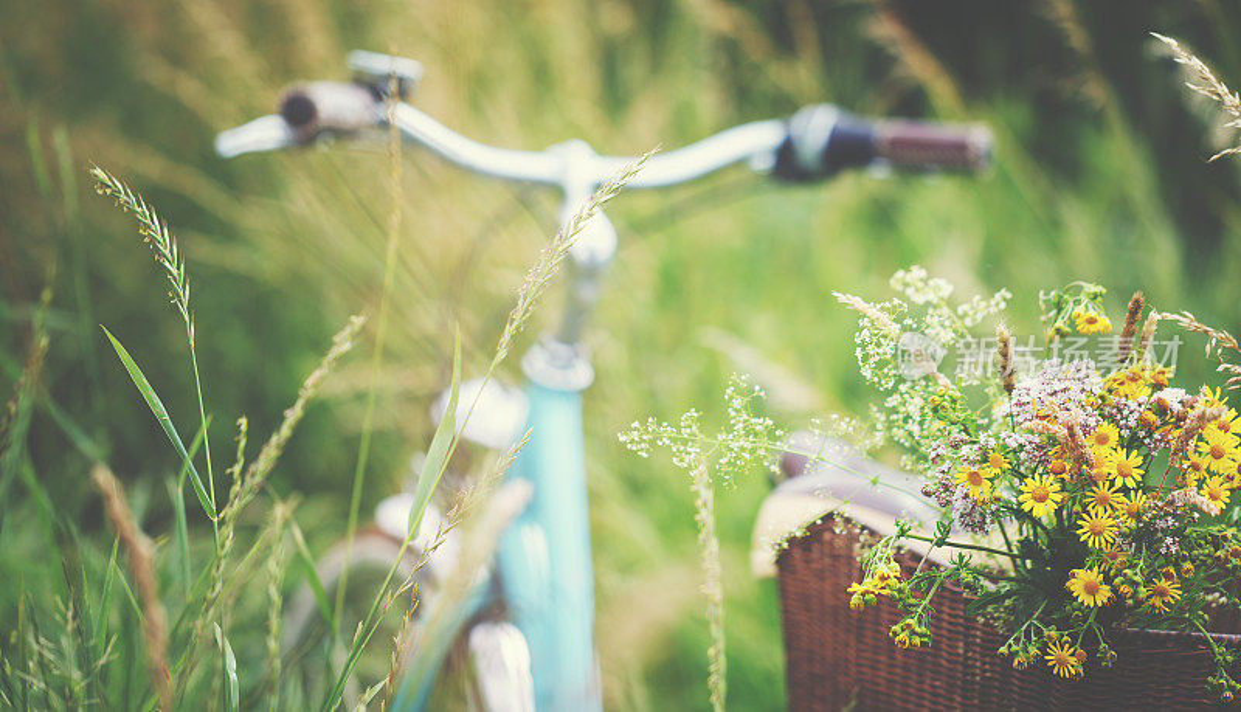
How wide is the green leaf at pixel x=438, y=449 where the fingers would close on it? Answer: roughly 1.0 centimeters
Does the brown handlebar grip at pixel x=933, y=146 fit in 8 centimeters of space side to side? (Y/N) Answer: Y
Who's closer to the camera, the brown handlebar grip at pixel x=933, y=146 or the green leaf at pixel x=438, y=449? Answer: the green leaf
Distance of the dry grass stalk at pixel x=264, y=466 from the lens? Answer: roughly 50.1 centimeters
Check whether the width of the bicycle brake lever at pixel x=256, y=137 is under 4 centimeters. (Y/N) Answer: Y
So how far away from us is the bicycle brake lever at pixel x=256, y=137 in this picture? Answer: roughly 69.1 centimeters
